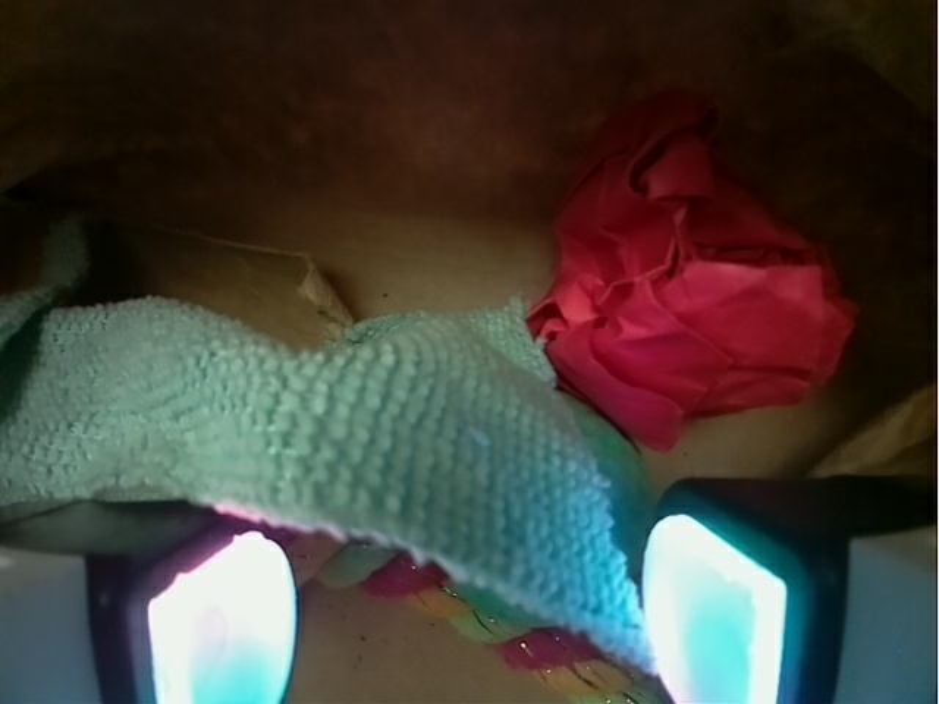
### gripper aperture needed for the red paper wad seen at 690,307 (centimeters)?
4.0cm

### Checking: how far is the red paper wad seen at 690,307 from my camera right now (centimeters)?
6.0cm

